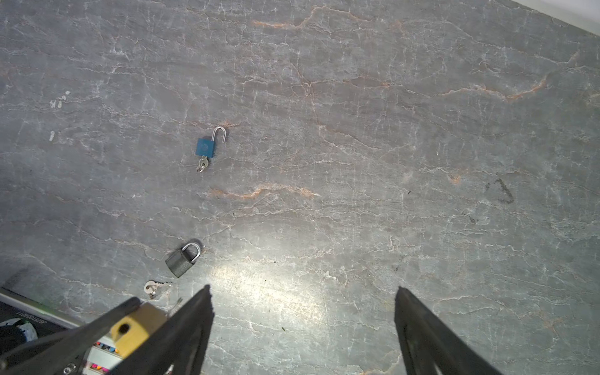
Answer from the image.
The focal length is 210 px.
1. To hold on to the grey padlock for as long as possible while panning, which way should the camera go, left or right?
Left
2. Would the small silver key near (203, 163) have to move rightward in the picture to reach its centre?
Yes
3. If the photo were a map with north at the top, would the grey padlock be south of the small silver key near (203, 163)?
Yes
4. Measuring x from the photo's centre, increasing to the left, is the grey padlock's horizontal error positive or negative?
Positive
